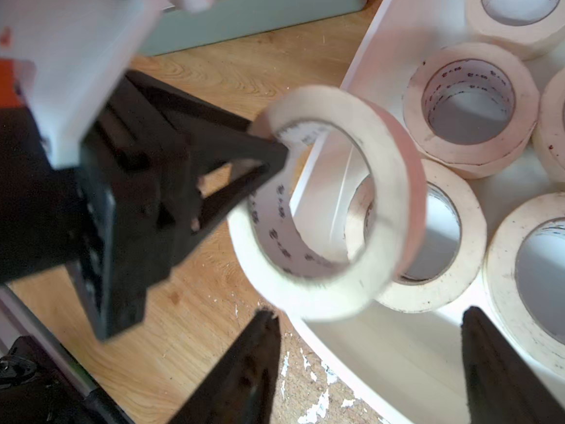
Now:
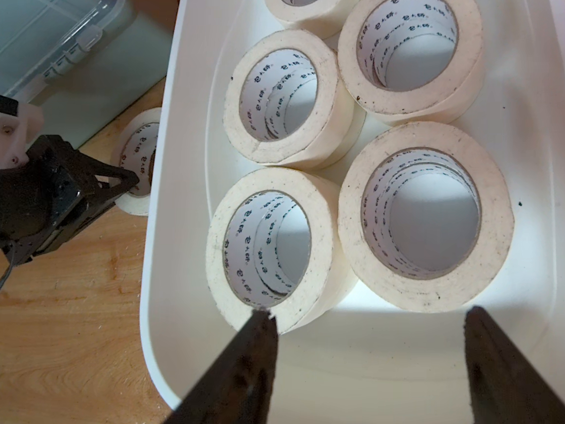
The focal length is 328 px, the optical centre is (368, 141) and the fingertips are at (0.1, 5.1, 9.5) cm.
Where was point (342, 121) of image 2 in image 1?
[515, 155]
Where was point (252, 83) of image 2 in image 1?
[439, 76]
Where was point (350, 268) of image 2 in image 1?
[489, 293]
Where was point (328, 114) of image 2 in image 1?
[514, 146]
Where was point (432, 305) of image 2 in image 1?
[564, 371]
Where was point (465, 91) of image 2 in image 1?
out of view
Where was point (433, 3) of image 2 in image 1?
out of view
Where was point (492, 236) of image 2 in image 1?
out of view
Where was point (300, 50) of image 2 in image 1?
[505, 73]
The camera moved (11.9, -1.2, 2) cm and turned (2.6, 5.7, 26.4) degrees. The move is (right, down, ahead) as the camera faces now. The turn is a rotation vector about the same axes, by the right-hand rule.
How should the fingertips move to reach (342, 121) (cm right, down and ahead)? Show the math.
In image 1: (515, 155)
Lens distortion: small
With the camera's turn undone = (515, 155) rotated by (-2.6, -5.7, -26.4) degrees = (473, 112)
Disparity in x = 473 - 342 = 131 px
Pixels from centre = 473 - 368 = 105 px
Depth = (focal length * move right - pixels from centre * move ahead) / disparity = (328 * 11.9 - 105 * 2) / 131 = (3903.2 - 210) / 131 = 3693.2 / 131 = 28.2 cm
Right of the camera = (x - centre x) * depth / focal length = (342 - 368) * 28.2 / 328 = -2.2 cm
Down from the camera = (y - centre y) * depth / focal length = (121 - 141) * 28.2 / 328 = -1.7 cm
Offset = (right, down, depth) - fingertips = (-2.2, -1.7, 28.2) - (0.1, 5.1, 9.5) = (-2.3, -6.8, 18.7) cm
Between the fingers? no
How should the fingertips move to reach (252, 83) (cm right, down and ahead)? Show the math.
In image 1: (439, 76)
Lens distortion: small
With the camera's turn undone = (439, 76) rotated by (-2.6, -5.7, -26.4) degrees = (374, 75)
Disparity in x = 374 - 252 = 122 px
Pixels from centre = 374 - 368 = 6 px
Depth = (focal length * move right - pixels from centre * move ahead) / disparity = (328 * 11.9 - 6 * 2) / 122 = (3903.2 - 12) / 122 = 3891.2 / 122 = 31.9 cm
Right of the camera ~ -11.4 cm
Down from the camera ~ -5.2 cm
Offset = (right, down, depth) - fingertips = (-11.4, -5.2, 31.9) - (0.1, 5.1, 9.5) = (-11.5, -10.3, 22.4) cm
Between the fingers? no
